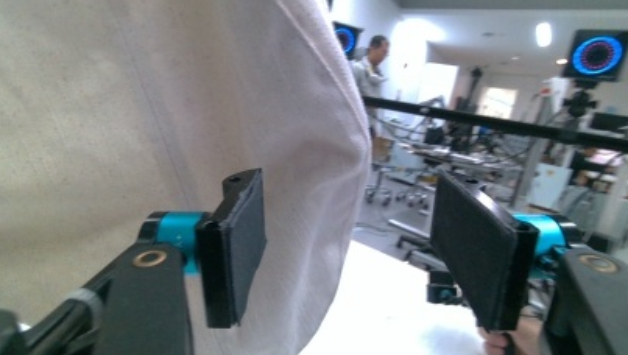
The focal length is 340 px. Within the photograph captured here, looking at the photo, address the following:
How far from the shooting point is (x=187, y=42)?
6.41 inches

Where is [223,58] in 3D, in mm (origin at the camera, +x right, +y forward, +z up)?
(-44, 165, 58)

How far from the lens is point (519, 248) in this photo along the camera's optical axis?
72 millimetres

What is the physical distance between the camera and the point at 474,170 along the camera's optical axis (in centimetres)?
209.7

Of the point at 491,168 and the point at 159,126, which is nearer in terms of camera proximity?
the point at 159,126

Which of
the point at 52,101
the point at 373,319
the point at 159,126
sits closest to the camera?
the point at 52,101

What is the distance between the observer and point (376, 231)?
322.3 centimetres

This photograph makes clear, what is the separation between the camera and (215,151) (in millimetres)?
174

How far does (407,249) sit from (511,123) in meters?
1.994

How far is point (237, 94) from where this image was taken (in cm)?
16.9

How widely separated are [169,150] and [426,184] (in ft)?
16.627

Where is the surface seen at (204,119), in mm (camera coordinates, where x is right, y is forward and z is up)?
(-55, 170, 29)

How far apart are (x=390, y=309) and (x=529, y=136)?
2.800 ft

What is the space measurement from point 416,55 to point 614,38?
15.895 feet

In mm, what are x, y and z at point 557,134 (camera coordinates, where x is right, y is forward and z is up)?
(739, 1015, 130)

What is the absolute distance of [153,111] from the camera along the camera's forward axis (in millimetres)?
162

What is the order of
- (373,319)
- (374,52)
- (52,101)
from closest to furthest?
(52,101) < (373,319) < (374,52)

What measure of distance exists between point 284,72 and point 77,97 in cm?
9.1

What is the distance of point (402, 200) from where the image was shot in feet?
14.740

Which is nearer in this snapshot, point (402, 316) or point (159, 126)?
point (159, 126)

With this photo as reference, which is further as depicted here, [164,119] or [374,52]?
[374,52]

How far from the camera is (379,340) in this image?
0.469 meters
